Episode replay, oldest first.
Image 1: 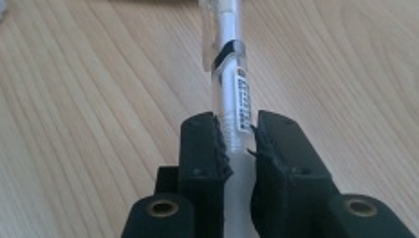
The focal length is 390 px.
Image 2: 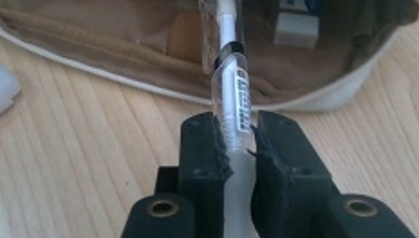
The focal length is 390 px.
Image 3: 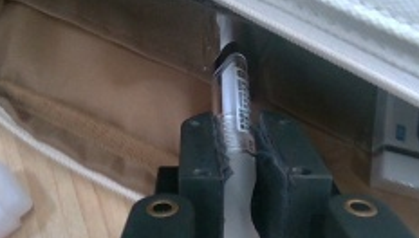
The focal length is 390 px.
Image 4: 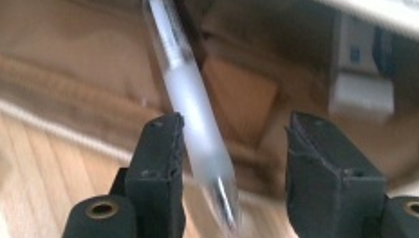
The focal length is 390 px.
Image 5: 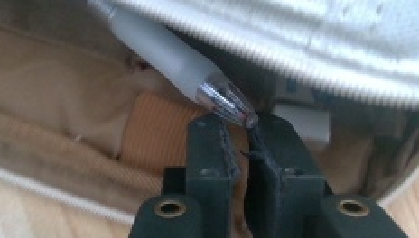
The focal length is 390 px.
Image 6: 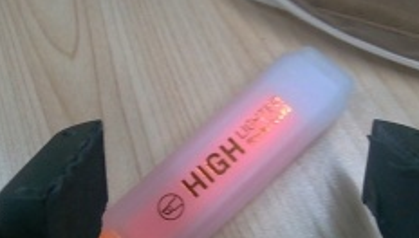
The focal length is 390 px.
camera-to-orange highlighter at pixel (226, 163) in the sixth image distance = 0.108 meters
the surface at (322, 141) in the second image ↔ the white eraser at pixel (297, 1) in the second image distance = 0.062 meters
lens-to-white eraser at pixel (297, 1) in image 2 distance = 0.172 meters
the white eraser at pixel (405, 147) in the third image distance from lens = 0.130 meters
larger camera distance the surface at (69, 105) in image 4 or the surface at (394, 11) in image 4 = The surface at (69, 105) in image 4
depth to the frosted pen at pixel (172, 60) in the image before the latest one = 0.109 meters
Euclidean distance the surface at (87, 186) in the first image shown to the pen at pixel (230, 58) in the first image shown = 0.104 meters
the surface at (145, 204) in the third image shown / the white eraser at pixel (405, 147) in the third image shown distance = 0.096 meters
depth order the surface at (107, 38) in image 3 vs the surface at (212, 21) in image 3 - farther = The surface at (107, 38) in image 3
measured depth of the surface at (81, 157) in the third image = 0.142 meters
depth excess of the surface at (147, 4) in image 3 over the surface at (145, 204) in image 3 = 0.092 meters
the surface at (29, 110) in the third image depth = 0.145 meters
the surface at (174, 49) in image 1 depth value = 0.206 meters
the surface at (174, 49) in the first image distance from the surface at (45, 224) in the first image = 0.105 meters
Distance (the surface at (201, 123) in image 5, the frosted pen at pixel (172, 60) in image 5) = 0.021 meters
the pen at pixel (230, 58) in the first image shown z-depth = 0.107 meters
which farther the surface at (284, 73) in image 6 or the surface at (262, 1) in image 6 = The surface at (262, 1) in image 6
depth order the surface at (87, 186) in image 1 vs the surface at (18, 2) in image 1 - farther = The surface at (18, 2) in image 1
